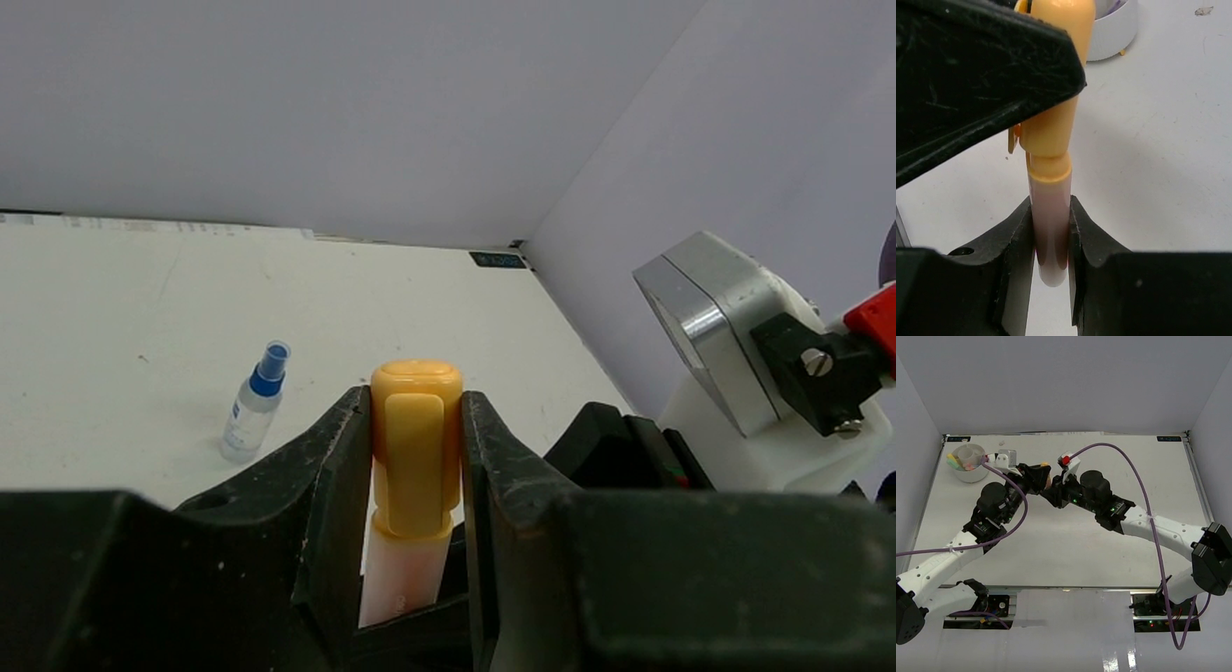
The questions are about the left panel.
Question: Tell me if the spot at (x=155, y=296) is beyond 110 centimeters from the camera.
(1) No (2) Yes
Answer: 1

Question: Depth check: is the spot at (x=704, y=346) in front of the spot at (x=385, y=143) from the camera's point of view?
(1) No (2) Yes
Answer: 2

Question: If you measured straight from the spot at (x=361, y=310) to the spot at (x=698, y=26) with a ruler, what would you get?
(1) 58 centimeters (2) 38 centimeters (3) 24 centimeters
Answer: 1

Question: How far does the spot at (x=698, y=26) lie from the point of view of this shot?
(1) 225 centimeters (2) 127 centimeters (3) 72 centimeters (4) 41 centimeters
Answer: 3

Question: Is the spot at (x=477, y=275) nearer the camera than the spot at (x=361, y=310), or is it the reverse?
(1) the spot at (x=361, y=310) (2) the spot at (x=477, y=275)
Answer: 1

Question: Need depth of the spot at (x=388, y=505) from the camera.
(1) 7 centimeters (2) 68 centimeters (3) 32 centimeters (4) 15 centimeters
Answer: 4

